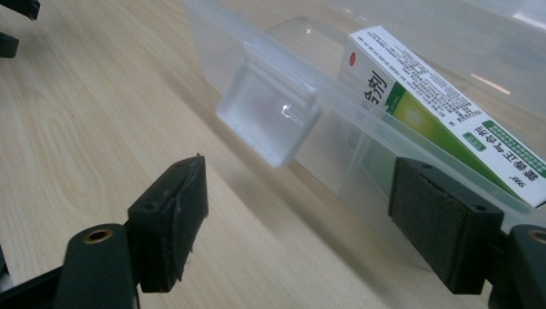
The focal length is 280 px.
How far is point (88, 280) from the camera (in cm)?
5.2
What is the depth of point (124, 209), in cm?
21.9
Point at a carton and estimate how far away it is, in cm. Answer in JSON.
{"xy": [444, 108], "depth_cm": 14.8}
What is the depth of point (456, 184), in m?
0.077
